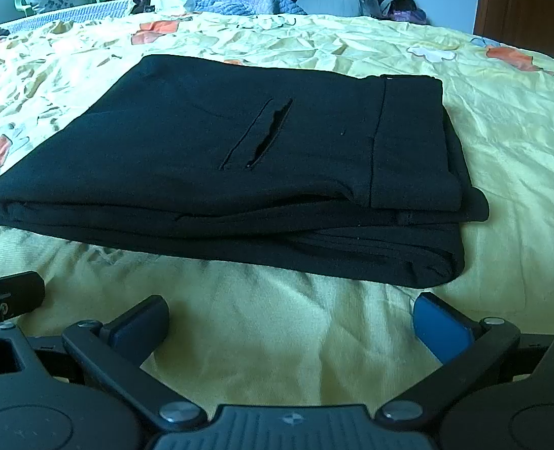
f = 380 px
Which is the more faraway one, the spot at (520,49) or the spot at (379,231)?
The spot at (520,49)

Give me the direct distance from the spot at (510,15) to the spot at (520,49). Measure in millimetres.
1819 millimeters

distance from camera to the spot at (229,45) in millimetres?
455 millimeters

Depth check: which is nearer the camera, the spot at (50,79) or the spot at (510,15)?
The spot at (50,79)

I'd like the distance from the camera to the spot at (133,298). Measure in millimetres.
159 millimeters

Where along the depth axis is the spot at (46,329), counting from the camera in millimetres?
143 millimeters

